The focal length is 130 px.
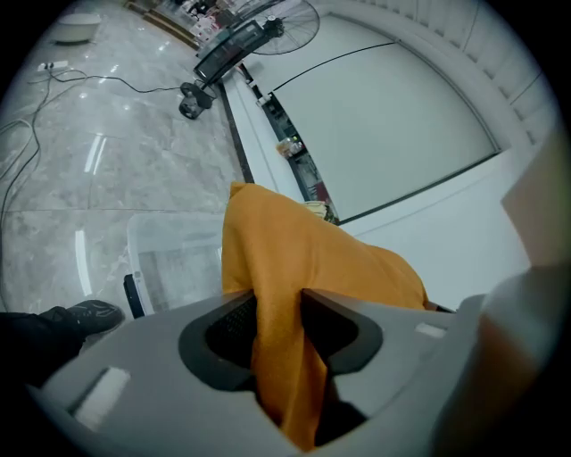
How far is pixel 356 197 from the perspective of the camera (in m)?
0.953

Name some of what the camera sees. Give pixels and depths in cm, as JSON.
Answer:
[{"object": "storage bin", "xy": [173, 258], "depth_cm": 47.9}]

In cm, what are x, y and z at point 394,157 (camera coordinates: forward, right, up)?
(79.7, 85.3, 53.9)

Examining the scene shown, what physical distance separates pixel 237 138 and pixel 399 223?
1.618m

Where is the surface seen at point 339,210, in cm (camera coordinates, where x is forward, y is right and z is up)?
(101.9, 43.8, 13.5)

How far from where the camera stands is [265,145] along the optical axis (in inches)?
43.37

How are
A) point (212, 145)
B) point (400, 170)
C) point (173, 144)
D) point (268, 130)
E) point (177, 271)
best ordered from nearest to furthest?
1. point (177, 271)
2. point (173, 144)
3. point (400, 170)
4. point (212, 145)
5. point (268, 130)

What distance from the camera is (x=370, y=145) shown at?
2.848ft

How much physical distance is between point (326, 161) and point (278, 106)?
3.702 feet

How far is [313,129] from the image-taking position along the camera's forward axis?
1.056 m

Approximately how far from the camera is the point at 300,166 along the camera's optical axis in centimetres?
131.5

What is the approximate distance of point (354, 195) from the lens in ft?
3.144

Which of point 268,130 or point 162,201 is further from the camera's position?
point 268,130

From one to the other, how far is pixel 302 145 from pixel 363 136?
0.540 metres

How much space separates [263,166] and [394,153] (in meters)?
1.079

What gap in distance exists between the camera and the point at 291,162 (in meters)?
1.300

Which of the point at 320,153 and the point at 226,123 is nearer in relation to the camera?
the point at 320,153

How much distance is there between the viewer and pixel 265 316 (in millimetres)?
98
